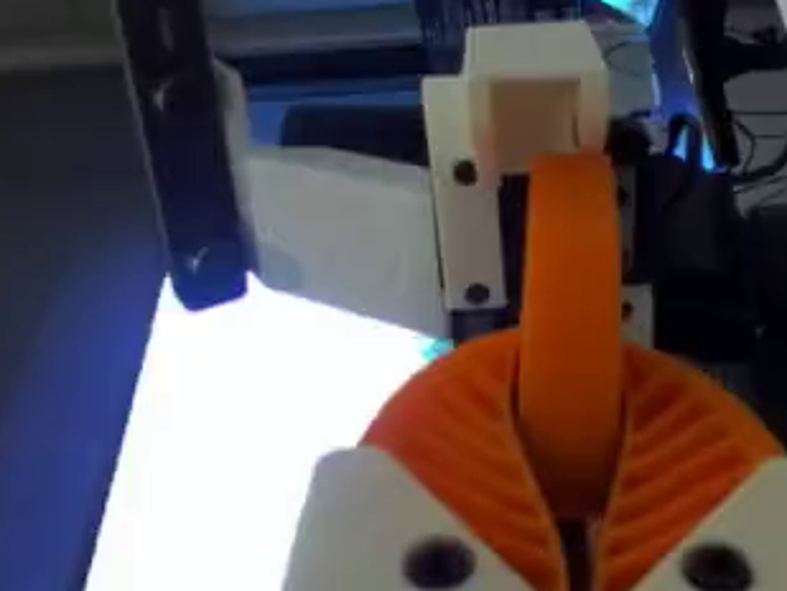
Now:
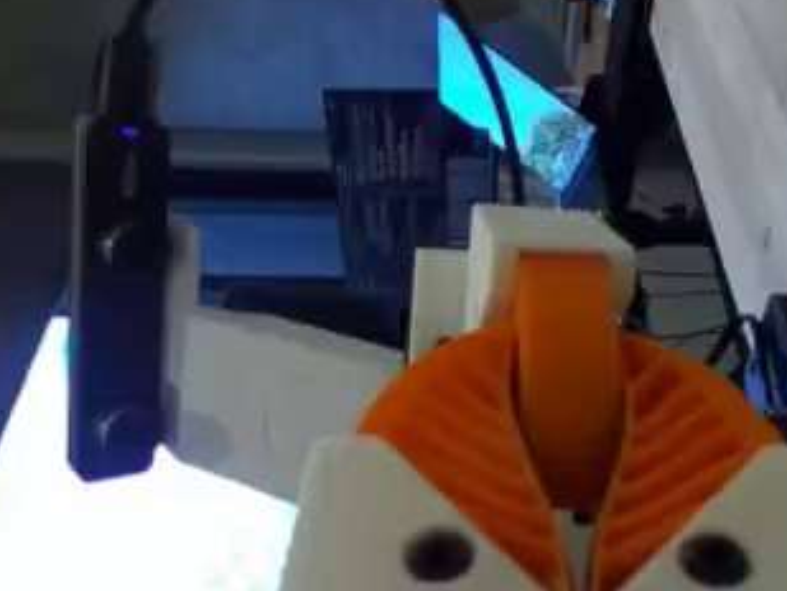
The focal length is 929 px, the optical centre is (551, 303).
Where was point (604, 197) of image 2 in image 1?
[687, 25]
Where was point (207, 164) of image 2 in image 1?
[306, 46]
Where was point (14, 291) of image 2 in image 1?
[145, 188]
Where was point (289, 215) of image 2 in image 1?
[388, 88]
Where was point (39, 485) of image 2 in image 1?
[192, 364]
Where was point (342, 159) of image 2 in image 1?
[431, 22]
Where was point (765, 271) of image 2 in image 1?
out of view
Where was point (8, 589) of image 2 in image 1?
[179, 457]
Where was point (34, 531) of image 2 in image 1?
[193, 405]
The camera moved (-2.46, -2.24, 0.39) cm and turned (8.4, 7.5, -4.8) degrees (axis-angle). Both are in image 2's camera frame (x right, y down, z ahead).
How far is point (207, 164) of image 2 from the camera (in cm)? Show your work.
Same point in image 1: (306, 46)
Lens distortion: small
With the camera's turn undone = (306, 46) rotated by (-8.4, -7.5, 4.8) degrees = (198, 156)
Disparity in x = 198 - 207 = -9 px, too small to triangulate
Depth by eye ≈ 198.8 cm
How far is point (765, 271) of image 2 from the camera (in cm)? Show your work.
Same point in image 1: out of view, so can't triangulate
Depth by eye ≈ 48.7 cm
